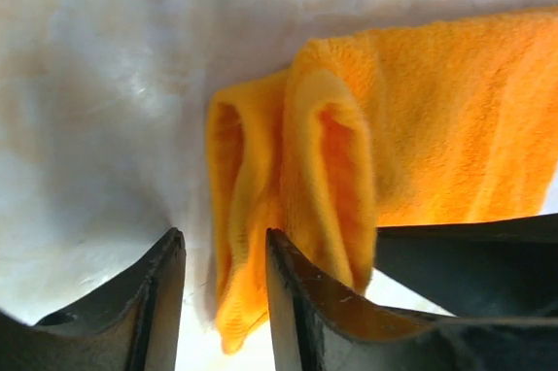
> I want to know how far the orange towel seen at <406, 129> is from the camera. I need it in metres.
Roughly 0.171 meters.
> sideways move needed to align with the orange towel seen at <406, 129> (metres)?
My estimate is 0.075 meters right.
